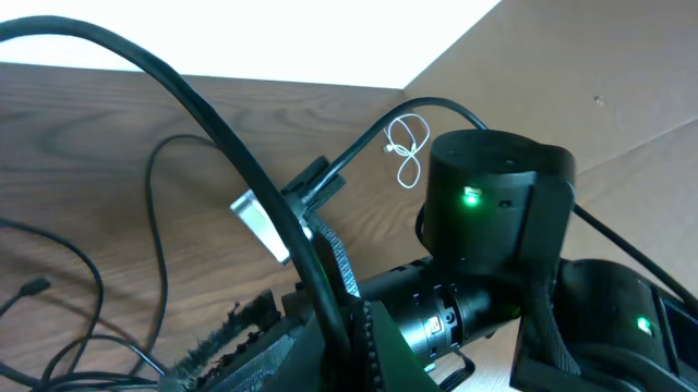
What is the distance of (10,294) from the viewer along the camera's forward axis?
0.31 metres

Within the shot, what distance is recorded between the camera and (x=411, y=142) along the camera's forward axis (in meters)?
0.89

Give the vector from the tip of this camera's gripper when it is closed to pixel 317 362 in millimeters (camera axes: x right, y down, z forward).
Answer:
(-5, -4, -32)

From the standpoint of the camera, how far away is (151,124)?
1.536ft

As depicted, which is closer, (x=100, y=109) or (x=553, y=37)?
(x=100, y=109)

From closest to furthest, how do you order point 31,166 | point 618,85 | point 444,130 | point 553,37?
point 31,166 → point 618,85 → point 553,37 → point 444,130

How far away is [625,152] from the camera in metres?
0.68

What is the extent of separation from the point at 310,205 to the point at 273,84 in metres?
0.53

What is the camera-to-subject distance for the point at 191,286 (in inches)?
16.19

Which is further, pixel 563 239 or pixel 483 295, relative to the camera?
pixel 483 295

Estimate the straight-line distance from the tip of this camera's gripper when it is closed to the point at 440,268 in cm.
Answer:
11.3

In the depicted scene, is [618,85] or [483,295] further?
[618,85]

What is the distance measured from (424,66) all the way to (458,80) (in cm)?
10.2

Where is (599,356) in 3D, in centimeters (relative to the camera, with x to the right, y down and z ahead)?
(11.5, 7.5, 16.3)

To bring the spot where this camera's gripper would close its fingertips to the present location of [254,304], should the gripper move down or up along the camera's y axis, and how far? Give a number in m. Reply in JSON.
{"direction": "down", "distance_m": 0.033}

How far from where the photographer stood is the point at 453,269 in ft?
0.62

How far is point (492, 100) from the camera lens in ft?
2.73

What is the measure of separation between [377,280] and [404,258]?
484mm

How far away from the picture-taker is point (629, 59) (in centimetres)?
65.4

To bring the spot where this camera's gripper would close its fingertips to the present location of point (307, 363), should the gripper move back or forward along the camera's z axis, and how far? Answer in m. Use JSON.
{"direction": "back", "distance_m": 0.033}

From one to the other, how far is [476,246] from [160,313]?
35.2 centimetres

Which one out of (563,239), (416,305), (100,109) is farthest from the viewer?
(100,109)

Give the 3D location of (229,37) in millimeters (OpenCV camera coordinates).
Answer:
(-177, -232, 513)

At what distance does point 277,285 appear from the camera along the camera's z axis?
1.587 ft

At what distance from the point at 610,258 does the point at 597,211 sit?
3.94 inches

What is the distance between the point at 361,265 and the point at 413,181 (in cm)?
29.7

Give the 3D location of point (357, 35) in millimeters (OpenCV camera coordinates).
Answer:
(10, -300, 656)
